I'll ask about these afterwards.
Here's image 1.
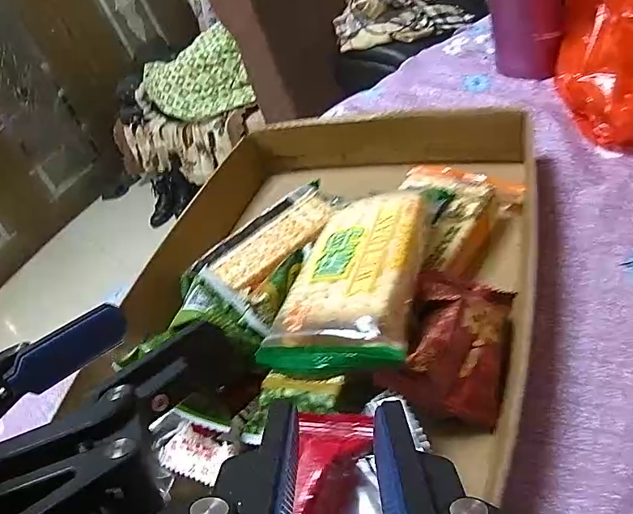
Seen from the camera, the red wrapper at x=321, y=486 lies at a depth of 0.14 m.
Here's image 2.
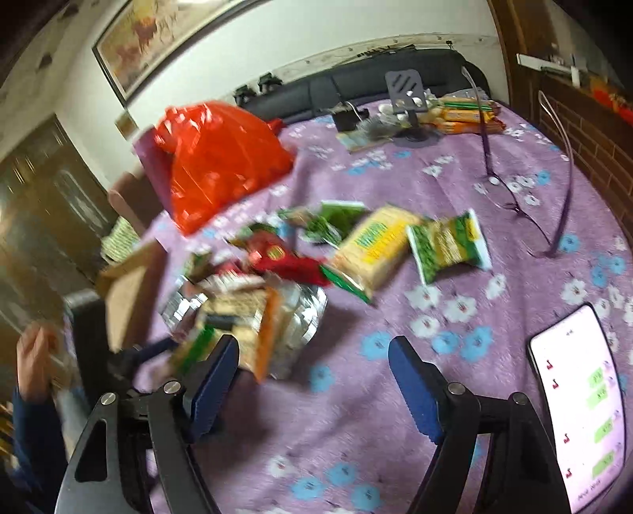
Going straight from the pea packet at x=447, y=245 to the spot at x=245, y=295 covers 0.17 m.
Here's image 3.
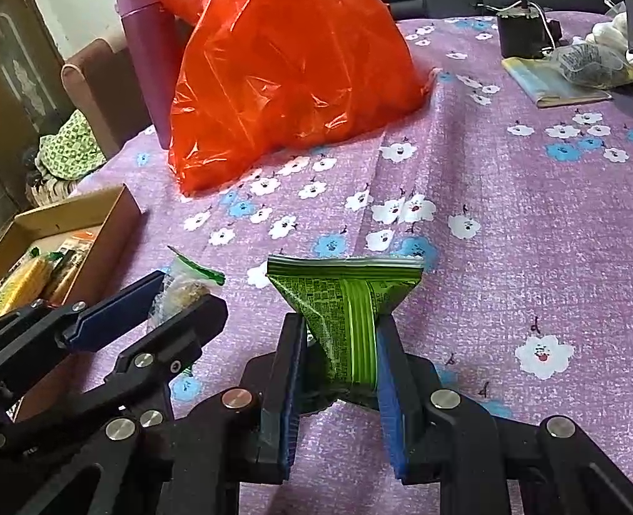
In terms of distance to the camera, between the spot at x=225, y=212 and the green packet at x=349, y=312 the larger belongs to the spot at x=225, y=212.
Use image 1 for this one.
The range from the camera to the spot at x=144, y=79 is 2.09 m.
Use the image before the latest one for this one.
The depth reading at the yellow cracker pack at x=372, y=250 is 0.21 m.
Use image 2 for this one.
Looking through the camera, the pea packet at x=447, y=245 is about 0.17 m away.
